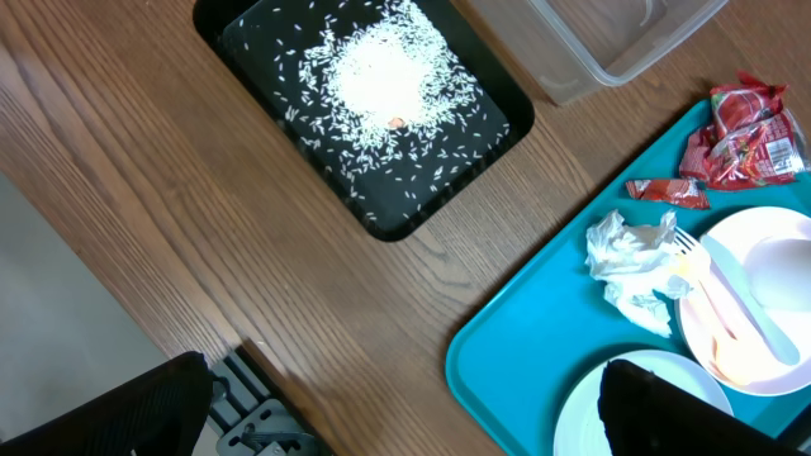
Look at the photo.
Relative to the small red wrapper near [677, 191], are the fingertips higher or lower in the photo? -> Lower
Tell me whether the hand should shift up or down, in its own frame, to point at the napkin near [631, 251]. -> Down
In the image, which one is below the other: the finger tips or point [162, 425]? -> Point [162, 425]
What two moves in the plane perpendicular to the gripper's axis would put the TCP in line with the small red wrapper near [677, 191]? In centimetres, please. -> Right 26 cm, then down 7 cm
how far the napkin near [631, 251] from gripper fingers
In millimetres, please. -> About 331 mm
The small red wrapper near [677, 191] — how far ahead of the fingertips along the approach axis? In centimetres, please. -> About 30 cm
